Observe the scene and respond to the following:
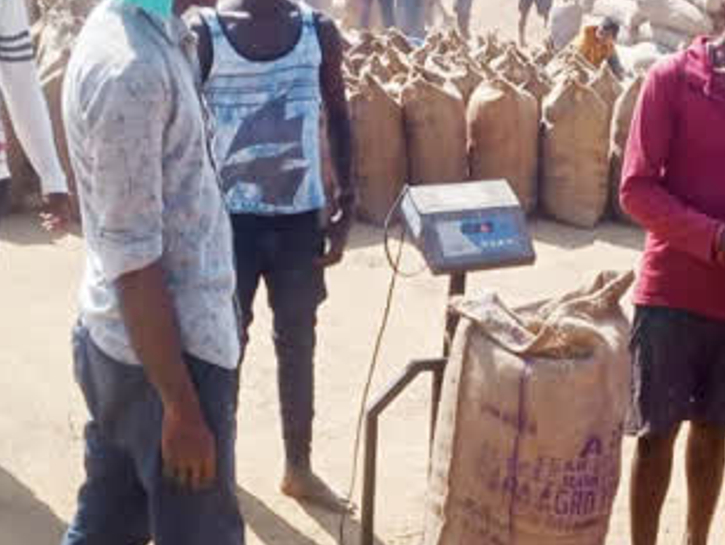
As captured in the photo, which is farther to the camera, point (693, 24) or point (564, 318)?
point (693, 24)

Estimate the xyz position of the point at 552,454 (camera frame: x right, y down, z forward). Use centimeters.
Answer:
(42, 40, 275)

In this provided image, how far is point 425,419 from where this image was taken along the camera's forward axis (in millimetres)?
4781

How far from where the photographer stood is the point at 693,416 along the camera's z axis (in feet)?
10.6

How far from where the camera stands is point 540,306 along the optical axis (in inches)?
118

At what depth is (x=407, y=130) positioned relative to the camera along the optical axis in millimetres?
7140

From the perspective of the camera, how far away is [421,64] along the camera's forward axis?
7.68 m

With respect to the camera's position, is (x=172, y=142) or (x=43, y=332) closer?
(x=172, y=142)

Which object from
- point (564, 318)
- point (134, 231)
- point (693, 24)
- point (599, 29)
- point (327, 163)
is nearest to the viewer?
point (134, 231)

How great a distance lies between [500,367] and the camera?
272 cm

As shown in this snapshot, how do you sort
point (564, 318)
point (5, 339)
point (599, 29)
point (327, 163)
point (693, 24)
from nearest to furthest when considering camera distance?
point (564, 318) → point (327, 163) → point (5, 339) → point (599, 29) → point (693, 24)

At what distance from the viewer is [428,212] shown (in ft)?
10.6

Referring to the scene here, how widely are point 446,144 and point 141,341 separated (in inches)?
201

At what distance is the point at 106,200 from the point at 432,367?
4.30ft

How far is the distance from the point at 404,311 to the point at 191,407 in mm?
3735

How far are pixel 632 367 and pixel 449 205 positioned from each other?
0.63m

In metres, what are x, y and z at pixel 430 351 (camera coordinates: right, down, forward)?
(0.30, 0.34, 5.47)

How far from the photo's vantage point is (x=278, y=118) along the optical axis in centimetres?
354

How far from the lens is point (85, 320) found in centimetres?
237

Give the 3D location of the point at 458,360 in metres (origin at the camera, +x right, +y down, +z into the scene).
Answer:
(0.22, 0.20, 2.82)

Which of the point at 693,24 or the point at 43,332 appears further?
the point at 693,24

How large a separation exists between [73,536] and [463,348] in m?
0.90

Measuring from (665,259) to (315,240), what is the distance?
1048 mm
